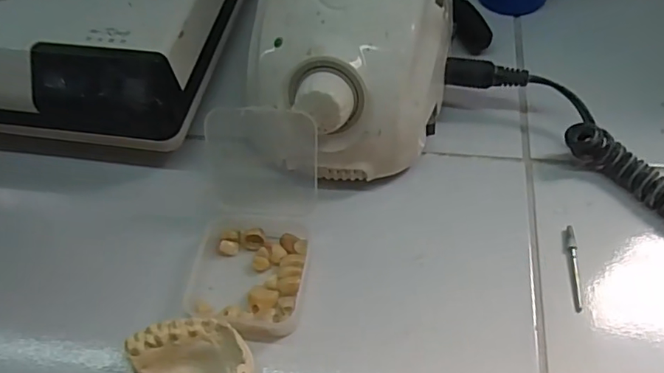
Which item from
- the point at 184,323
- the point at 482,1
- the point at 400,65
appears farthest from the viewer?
the point at 482,1

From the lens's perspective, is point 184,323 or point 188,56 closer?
point 184,323

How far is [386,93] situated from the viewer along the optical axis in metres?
0.26

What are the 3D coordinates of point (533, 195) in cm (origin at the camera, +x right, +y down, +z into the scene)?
(11.0, 0.5, 28.5)

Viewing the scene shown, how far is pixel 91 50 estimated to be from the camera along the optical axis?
27.0 centimetres

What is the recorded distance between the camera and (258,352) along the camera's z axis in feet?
0.81

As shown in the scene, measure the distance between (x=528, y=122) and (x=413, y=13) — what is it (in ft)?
0.34

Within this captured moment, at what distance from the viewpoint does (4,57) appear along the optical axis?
27.5 centimetres

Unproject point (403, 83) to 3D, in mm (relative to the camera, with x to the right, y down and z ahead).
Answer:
(36, -51, 260)

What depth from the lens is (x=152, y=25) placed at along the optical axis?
27.9 cm

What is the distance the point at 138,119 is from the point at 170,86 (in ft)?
0.08

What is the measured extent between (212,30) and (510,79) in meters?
0.18

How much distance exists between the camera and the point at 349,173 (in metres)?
0.28

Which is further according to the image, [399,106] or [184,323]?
[399,106]

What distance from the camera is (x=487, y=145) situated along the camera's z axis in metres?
0.30

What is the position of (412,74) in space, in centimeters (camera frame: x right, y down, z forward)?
(4.1, -5.6, 26.2)

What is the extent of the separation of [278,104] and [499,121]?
137 millimetres

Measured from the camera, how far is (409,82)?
0.857 ft

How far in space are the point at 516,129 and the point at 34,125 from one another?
282 mm

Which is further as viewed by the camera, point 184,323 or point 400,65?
point 400,65

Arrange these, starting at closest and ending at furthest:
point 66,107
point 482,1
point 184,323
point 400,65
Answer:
1. point 184,323
2. point 400,65
3. point 66,107
4. point 482,1

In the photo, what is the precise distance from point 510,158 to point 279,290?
151 mm

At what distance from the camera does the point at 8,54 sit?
0.28 metres
